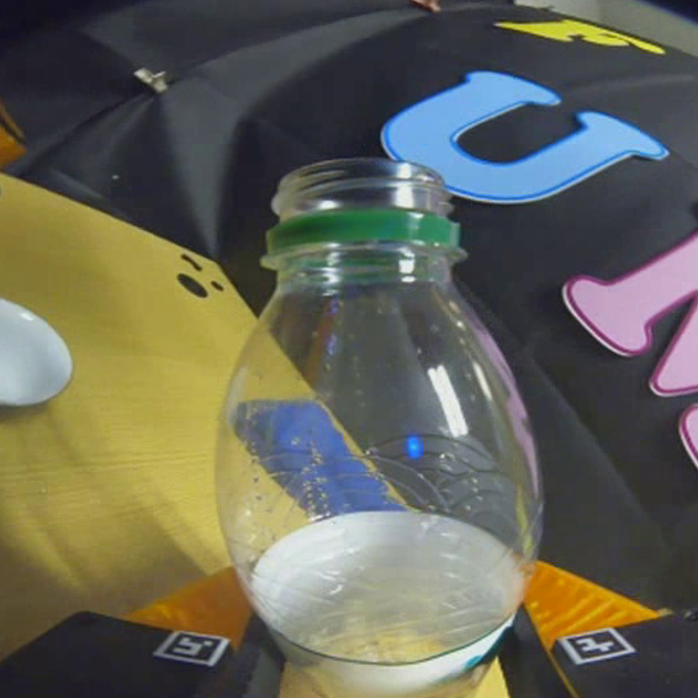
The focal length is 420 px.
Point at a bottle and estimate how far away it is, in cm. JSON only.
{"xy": [377, 464], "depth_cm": 6.9}
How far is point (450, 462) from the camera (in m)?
0.071
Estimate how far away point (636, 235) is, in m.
0.390
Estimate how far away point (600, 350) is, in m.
0.428
